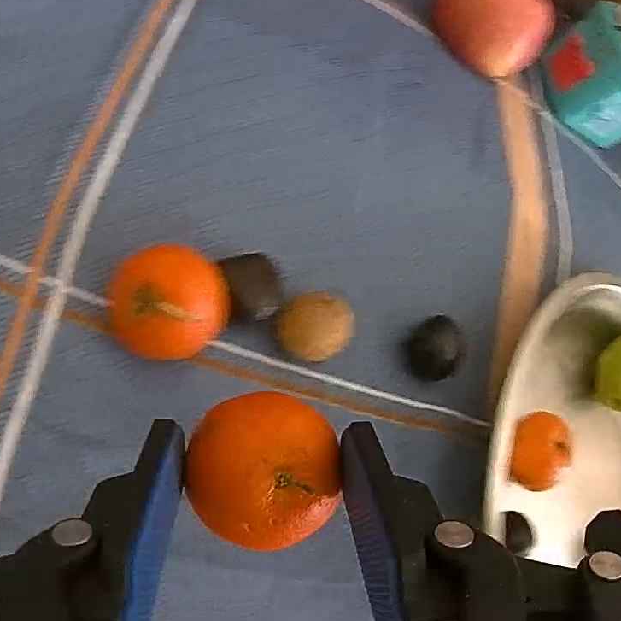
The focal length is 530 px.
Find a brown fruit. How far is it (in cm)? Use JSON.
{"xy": [313, 325], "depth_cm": 18.1}
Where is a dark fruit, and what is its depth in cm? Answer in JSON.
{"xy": [518, 532], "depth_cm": 18.9}
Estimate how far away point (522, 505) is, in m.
0.219
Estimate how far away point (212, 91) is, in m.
0.212
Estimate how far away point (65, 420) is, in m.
0.159
